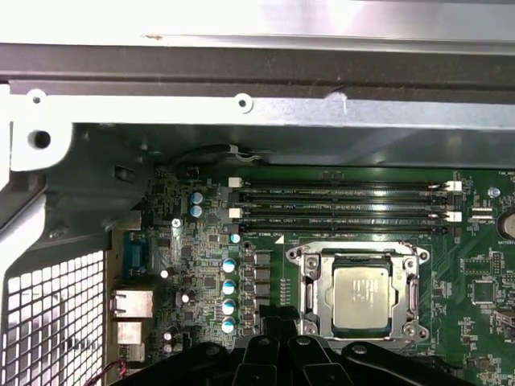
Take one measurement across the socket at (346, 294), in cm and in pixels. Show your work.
Physical span ≈ 8.4 cm
Endpoints: (299, 294), (419, 295)
Apparent span = √((419 - 299)² + (295 - 294)²) = 120 px
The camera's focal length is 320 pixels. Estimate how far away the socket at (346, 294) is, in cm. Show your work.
Depth = focal length × physical span / apparent span = 320 × 8.4 / 120 = 22.4 cm
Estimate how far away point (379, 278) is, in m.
0.22
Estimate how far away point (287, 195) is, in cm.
22.4
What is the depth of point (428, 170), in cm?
22.4
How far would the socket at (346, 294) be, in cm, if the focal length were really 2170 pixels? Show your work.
Depth = focal length × physical span / apparent span = 2170 × 8.4 / 120 = 151.9 cm
